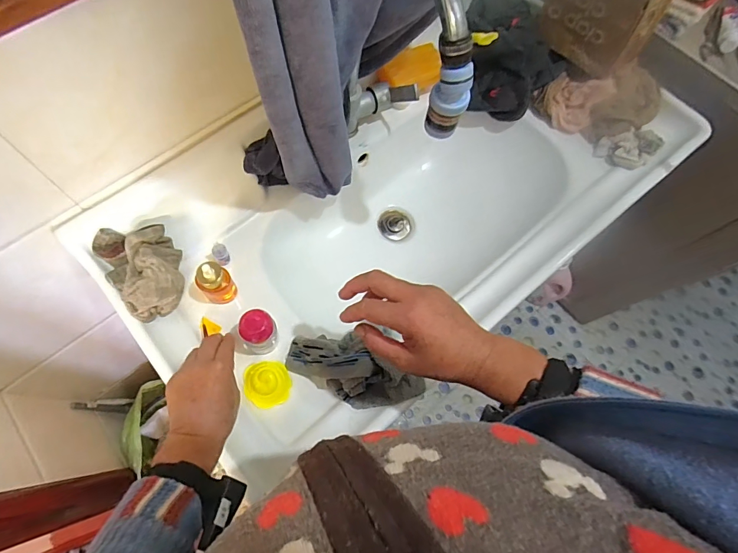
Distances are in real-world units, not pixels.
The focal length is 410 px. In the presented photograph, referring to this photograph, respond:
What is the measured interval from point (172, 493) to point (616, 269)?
1.264 metres

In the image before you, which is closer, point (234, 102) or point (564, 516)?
point (564, 516)

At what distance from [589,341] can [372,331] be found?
4.093 ft

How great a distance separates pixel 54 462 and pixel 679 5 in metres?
1.359

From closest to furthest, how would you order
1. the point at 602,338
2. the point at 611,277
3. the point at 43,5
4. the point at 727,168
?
the point at 43,5
the point at 727,168
the point at 611,277
the point at 602,338

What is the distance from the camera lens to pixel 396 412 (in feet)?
1.745

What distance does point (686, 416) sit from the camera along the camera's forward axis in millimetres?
218

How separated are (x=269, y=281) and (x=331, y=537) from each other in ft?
1.567

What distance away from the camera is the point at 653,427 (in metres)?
0.234

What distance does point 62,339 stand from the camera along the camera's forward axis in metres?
0.705

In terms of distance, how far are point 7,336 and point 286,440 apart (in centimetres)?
50.1

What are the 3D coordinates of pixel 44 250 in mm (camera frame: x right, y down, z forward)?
(-453, -36, 540)

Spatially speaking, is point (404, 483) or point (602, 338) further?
point (602, 338)

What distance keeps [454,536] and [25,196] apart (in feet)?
1.879

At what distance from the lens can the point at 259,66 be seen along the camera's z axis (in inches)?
13.98

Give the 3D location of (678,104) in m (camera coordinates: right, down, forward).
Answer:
(0.505, -0.284, 0.727)

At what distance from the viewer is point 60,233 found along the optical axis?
20.63 inches

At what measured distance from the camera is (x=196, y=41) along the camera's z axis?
47.4cm

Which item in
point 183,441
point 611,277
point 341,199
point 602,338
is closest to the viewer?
point 183,441

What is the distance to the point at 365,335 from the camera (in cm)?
40.9

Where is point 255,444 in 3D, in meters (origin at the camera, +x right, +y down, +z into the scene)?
(-0.147, 0.215, 0.519)

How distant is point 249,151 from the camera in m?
0.626
